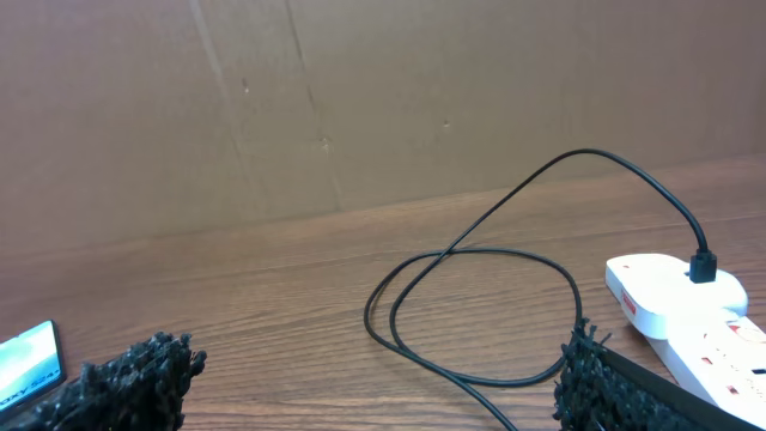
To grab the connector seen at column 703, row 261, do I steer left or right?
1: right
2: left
1: right
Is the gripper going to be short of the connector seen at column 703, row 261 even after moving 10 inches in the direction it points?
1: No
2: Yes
1: No
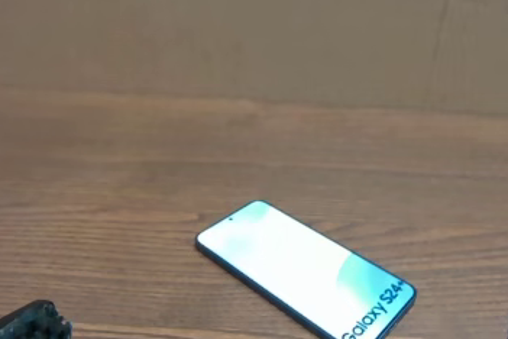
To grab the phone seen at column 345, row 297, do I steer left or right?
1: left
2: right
2: right
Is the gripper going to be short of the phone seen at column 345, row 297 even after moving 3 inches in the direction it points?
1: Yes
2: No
1: Yes
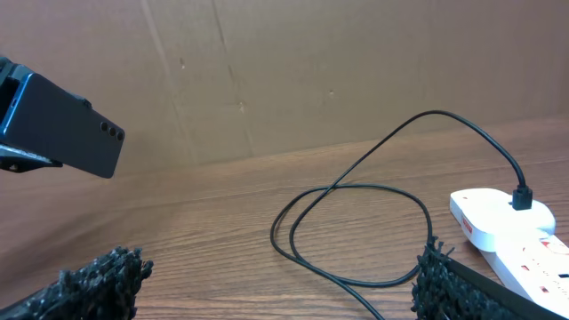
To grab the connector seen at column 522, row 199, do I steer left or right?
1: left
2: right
2: right
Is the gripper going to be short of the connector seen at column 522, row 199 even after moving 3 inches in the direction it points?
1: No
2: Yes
2: Yes
